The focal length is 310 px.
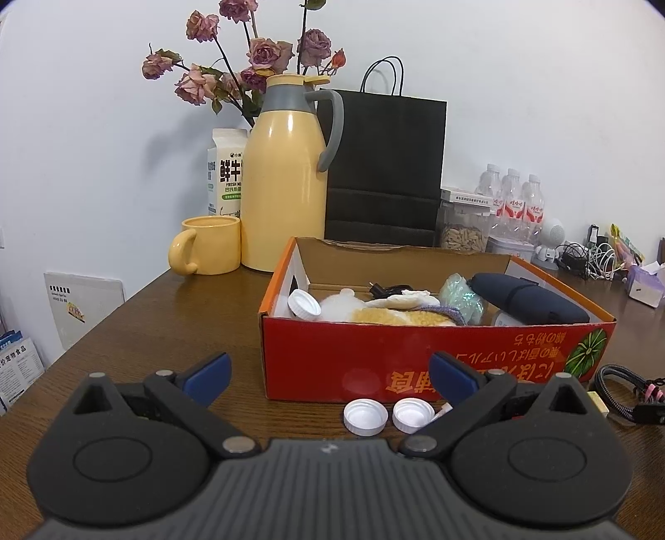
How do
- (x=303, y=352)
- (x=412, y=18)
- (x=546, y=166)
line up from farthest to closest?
(x=546, y=166) > (x=412, y=18) > (x=303, y=352)

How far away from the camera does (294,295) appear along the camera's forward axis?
0.877 feet

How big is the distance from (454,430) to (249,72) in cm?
54.7

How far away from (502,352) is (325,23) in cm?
75.1

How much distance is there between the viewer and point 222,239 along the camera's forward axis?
1.462ft

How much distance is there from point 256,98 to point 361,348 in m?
0.548

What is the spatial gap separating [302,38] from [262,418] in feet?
1.795

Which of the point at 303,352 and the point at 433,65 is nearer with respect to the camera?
the point at 303,352

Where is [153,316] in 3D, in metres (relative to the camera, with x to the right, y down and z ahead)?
(-0.207, 0.045, 0.318)

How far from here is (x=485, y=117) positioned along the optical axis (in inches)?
24.20

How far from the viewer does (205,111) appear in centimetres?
62.8

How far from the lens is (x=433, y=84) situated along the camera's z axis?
1.954 feet

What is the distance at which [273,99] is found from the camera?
0.418 m

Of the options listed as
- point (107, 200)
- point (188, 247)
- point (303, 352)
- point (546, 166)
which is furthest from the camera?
point (107, 200)

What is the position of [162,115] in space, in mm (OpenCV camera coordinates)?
(-429, -413, 627)

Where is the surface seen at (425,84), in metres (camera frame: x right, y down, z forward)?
(0.221, -0.450, 0.598)

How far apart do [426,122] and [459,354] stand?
48.9 centimetres

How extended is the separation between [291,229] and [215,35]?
424 millimetres

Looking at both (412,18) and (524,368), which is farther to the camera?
(412,18)

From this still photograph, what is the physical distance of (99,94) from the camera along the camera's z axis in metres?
0.589

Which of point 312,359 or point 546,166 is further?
point 546,166

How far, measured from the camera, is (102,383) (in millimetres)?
72

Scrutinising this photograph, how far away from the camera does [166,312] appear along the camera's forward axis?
33.0 cm
